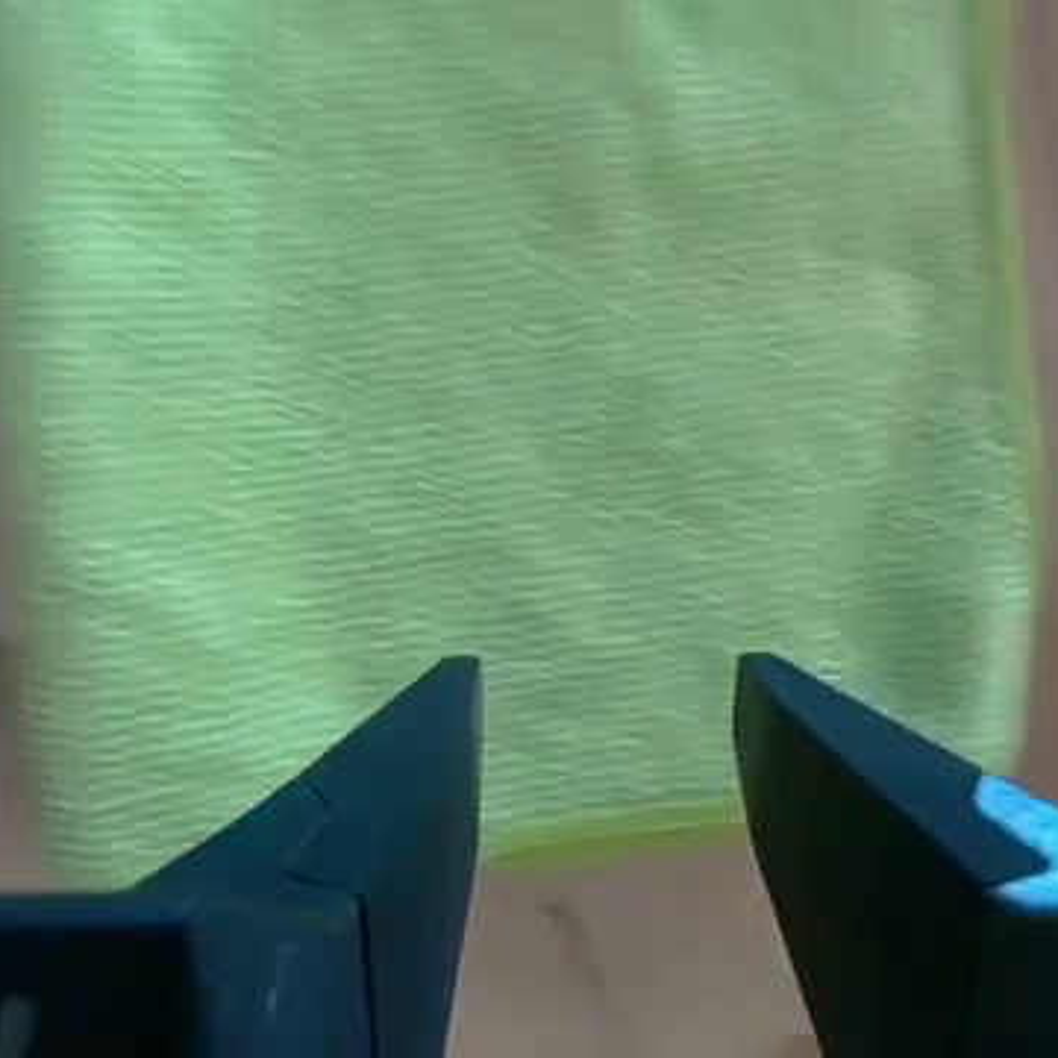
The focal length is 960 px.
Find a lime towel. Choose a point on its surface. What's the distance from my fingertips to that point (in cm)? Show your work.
Where the fingertips would meet: at (616, 695), depth: about 10.9 cm
Lime towel: at (501, 292), depth: about 14.2 cm
Ahead = object depth - fingertip depth = 14.2 - 10.9 = 3.3 cm
Right of the fingertips: about -1.4 cm
Down from the fingertips: about -5.4 cm
Distance = sqrt(ahead^2 + right^2 + down^2) = sqrt(3.3^2 + (-1.4)^2 + (-5.4)^2) = 6.5 cm
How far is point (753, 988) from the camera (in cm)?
15.5
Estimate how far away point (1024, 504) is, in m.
0.150
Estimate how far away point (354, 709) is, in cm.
14.7
